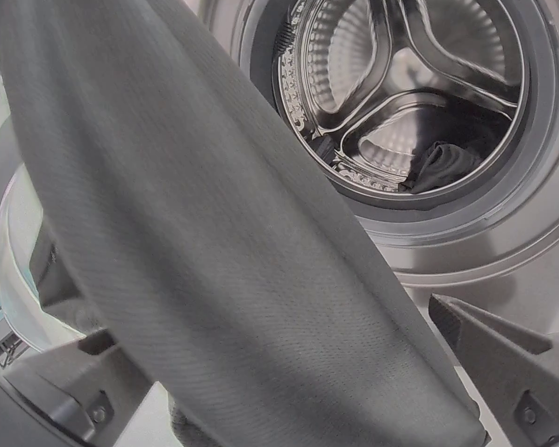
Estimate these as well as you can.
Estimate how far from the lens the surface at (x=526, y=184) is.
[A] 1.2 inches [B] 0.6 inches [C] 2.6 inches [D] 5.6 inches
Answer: [D]
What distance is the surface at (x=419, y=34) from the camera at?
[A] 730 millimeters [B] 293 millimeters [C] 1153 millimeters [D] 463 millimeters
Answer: [B]
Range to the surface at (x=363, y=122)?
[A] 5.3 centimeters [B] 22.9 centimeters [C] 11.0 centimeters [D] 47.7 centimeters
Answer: [D]
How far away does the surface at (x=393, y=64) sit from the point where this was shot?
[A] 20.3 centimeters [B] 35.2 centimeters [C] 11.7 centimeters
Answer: [B]
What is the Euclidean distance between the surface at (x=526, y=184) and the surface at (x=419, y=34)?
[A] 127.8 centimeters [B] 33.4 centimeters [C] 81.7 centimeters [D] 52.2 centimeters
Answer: [B]
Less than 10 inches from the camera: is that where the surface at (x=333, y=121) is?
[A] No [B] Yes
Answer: [A]
